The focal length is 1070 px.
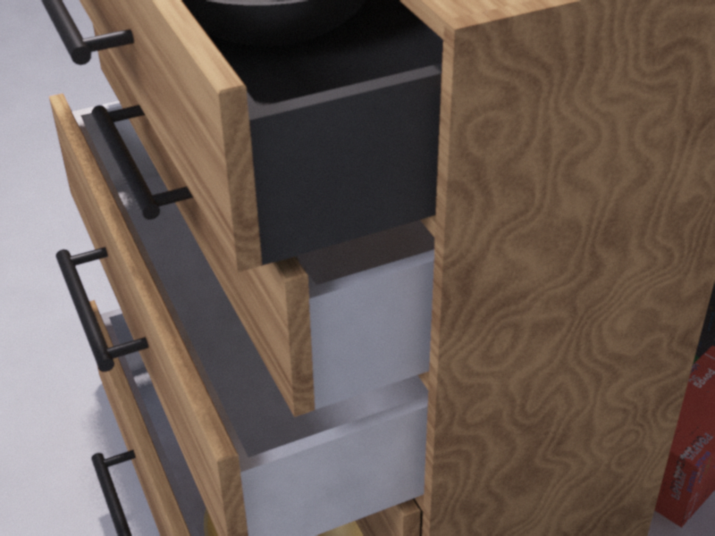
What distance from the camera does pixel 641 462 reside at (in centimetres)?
73.2

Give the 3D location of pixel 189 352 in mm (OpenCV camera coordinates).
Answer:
(-103, 52, 658)

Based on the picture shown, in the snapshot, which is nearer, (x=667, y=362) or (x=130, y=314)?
(x=667, y=362)

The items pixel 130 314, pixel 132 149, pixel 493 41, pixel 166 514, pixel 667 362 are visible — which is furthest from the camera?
pixel 132 149

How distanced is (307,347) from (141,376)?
0.547 metres

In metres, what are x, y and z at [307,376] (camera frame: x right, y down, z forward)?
(-0.026, 0.057, 0.560)

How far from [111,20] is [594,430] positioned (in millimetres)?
390

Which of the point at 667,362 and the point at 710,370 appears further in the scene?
the point at 710,370

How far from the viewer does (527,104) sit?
49.4 centimetres

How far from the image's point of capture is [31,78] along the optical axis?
5.056 feet

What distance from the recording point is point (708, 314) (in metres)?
1.030

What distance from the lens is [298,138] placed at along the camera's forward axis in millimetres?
470

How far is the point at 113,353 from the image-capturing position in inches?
27.50

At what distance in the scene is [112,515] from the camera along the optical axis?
0.866 meters

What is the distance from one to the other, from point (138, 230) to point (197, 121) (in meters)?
0.408

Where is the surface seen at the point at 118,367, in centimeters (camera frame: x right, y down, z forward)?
(-20.8, 8.7, 93.2)

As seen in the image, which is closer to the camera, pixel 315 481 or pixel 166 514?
pixel 315 481

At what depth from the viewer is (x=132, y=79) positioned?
0.614 meters

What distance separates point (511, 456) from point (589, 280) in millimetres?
133

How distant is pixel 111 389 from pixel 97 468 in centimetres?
8.4

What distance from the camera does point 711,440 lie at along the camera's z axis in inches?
35.30

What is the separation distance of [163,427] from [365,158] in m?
0.580

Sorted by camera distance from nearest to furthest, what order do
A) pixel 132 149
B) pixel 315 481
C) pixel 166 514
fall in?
pixel 315 481, pixel 166 514, pixel 132 149
